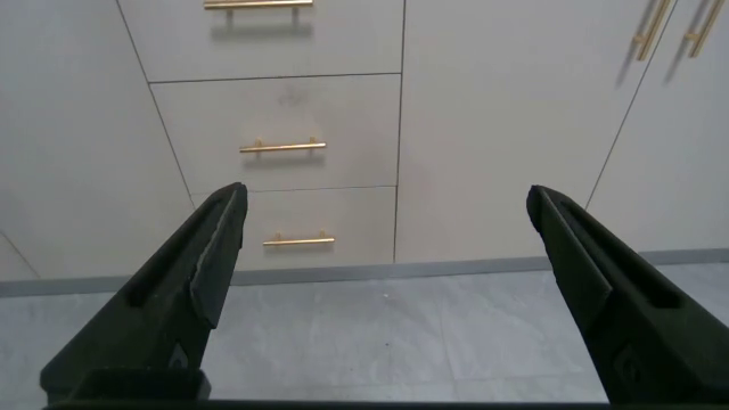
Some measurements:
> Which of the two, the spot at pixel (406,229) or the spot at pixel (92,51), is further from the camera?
the spot at pixel (406,229)
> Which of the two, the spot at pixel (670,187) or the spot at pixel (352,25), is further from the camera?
the spot at pixel (670,187)
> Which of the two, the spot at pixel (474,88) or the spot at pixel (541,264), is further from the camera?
the spot at pixel (541,264)
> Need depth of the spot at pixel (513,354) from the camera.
78.2 cm
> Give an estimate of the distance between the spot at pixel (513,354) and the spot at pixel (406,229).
34.8 cm
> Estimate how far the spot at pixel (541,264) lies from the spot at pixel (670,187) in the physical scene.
32.6 cm
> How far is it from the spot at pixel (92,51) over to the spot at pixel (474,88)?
60.5 cm
